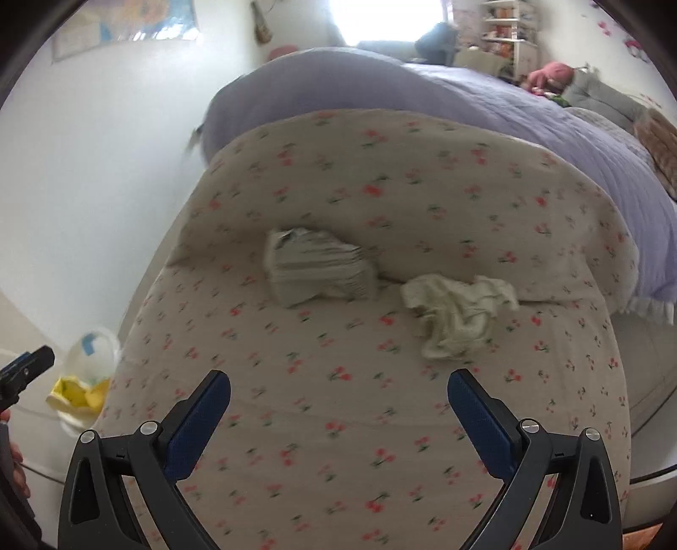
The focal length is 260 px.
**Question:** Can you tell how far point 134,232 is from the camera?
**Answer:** About 25.3in

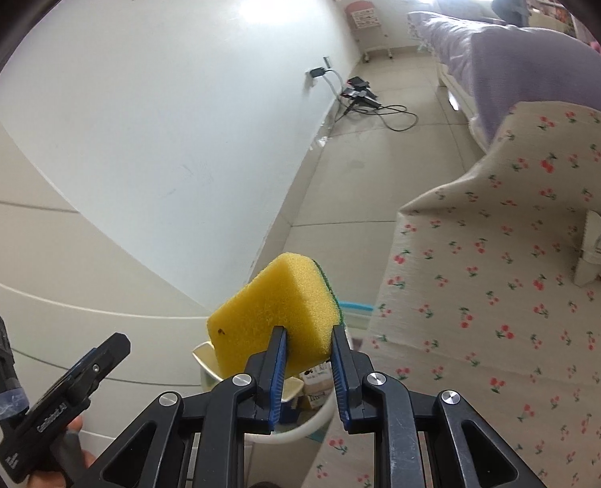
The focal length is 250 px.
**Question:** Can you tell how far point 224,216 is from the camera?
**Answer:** About 23.3in

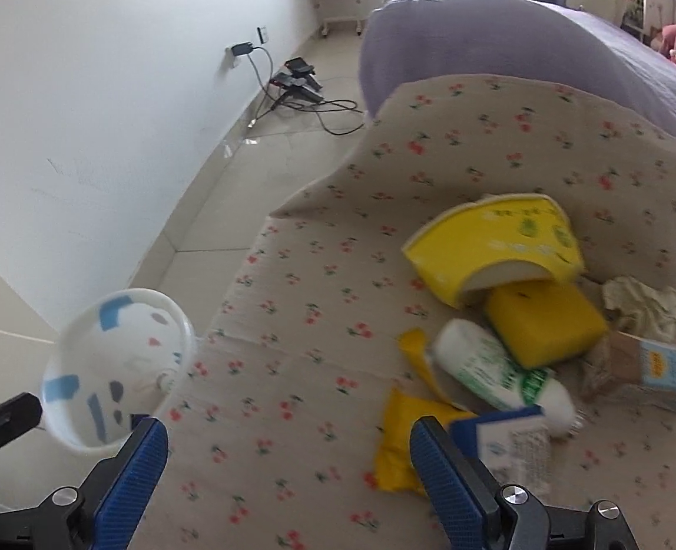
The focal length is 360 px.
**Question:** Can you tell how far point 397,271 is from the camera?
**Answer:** About 12.0in

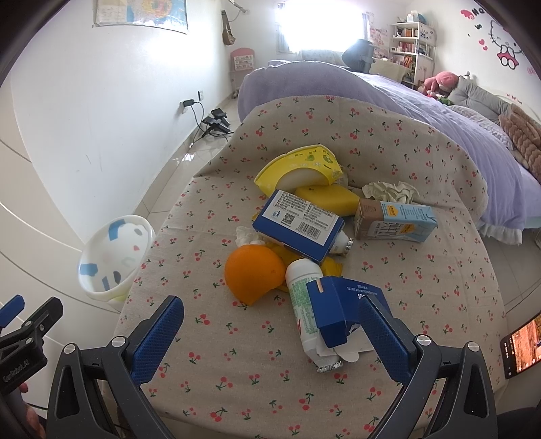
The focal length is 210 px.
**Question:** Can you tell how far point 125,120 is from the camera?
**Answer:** About 23.3in

